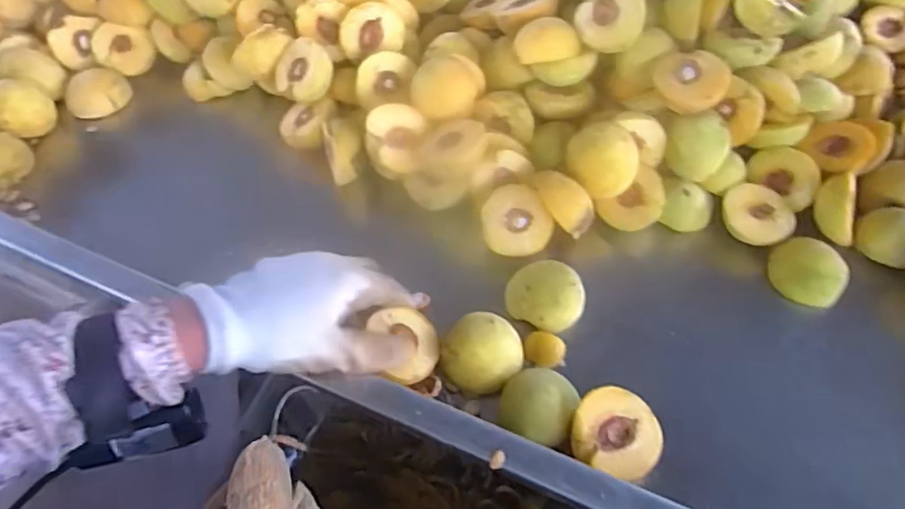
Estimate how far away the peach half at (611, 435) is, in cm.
40.7
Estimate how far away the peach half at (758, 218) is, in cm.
52.6
